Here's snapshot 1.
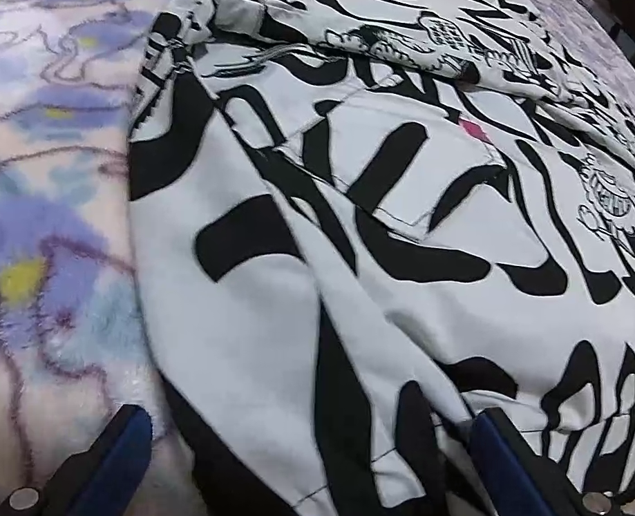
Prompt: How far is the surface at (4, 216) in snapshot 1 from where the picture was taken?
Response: It's roughly 0.099 metres from the lens.

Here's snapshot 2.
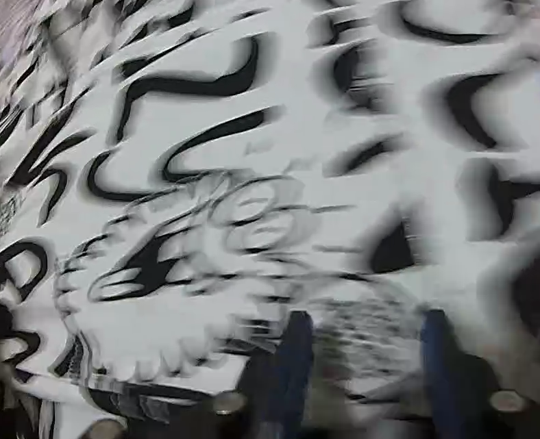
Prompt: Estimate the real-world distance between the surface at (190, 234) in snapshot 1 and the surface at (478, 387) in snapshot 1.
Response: My estimate is 0.098 metres.

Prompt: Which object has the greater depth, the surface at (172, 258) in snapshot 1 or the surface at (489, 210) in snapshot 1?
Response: Looks like the surface at (489, 210) in snapshot 1.

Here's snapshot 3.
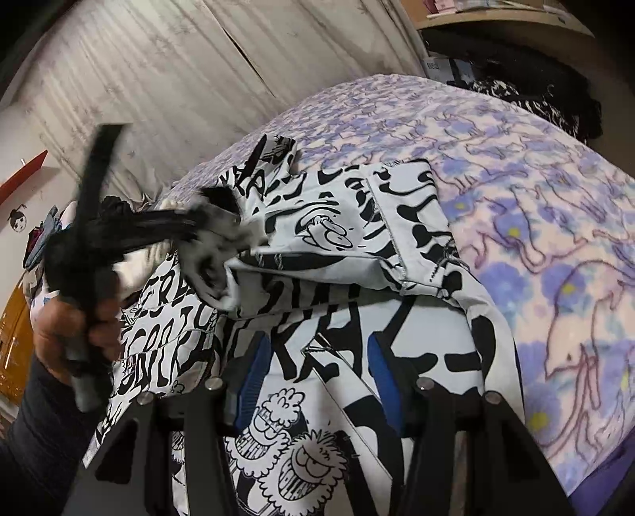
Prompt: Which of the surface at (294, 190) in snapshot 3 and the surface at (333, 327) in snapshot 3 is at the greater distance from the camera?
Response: The surface at (294, 190) in snapshot 3, by depth.

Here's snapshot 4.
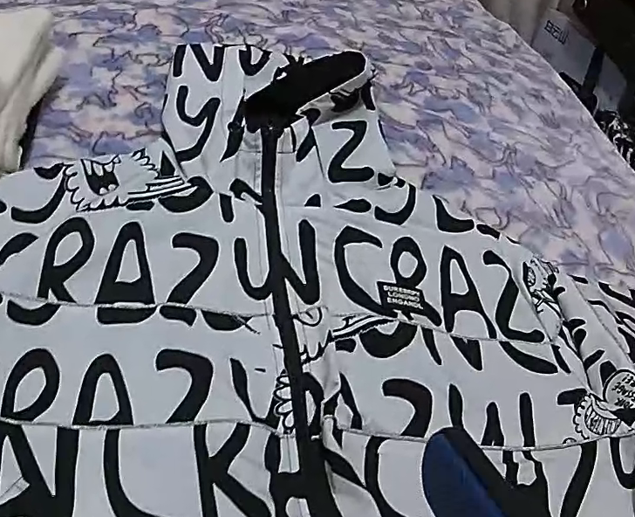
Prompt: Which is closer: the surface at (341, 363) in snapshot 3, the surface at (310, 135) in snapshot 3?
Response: The surface at (341, 363) in snapshot 3 is the nearer one.

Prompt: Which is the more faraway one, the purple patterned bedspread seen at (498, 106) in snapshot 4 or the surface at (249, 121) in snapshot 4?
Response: The purple patterned bedspread seen at (498, 106) in snapshot 4 sits farther back.

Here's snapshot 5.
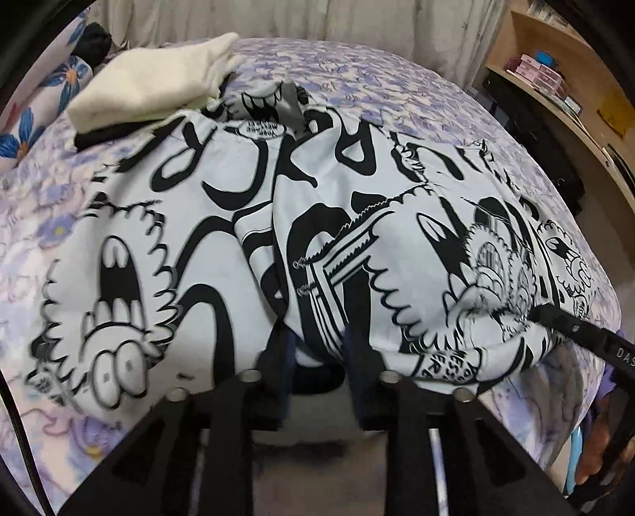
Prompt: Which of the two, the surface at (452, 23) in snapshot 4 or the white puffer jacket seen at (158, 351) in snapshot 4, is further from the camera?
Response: The surface at (452, 23) in snapshot 4 is more distant.

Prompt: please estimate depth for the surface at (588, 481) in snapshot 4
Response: Looks like 0.365 metres.

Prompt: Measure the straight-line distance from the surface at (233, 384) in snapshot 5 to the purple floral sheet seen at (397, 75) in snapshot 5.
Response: Just about 0.799 metres.

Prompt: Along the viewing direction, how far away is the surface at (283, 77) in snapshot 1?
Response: That's 0.193 metres.

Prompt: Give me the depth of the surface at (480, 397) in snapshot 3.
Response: Around 0.064 metres.

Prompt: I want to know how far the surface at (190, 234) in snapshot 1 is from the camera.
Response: Roughly 0.110 metres from the viewpoint.

